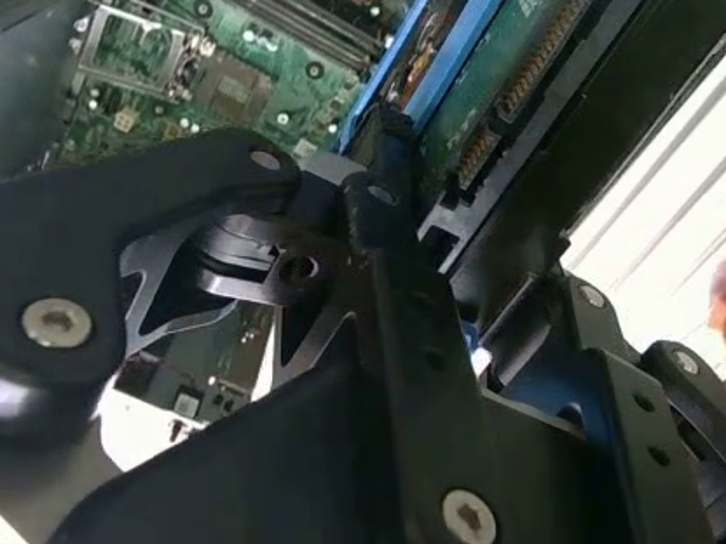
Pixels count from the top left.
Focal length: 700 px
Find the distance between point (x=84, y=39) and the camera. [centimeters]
roughly 39.8 centimeters
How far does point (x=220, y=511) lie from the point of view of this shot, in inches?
roughly 2.5 inches
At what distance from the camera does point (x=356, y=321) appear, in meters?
roughly 0.091 meters
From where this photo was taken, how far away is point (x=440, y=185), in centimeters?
roughly 12.9 centimeters
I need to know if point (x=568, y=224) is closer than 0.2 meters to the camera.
yep
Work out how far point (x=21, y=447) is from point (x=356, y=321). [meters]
roughly 0.040 meters
